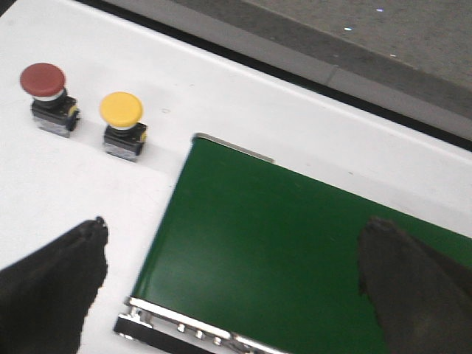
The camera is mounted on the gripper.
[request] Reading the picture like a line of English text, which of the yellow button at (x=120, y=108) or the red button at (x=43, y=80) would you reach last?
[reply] the yellow button
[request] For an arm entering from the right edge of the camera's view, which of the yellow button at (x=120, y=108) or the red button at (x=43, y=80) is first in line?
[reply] the yellow button
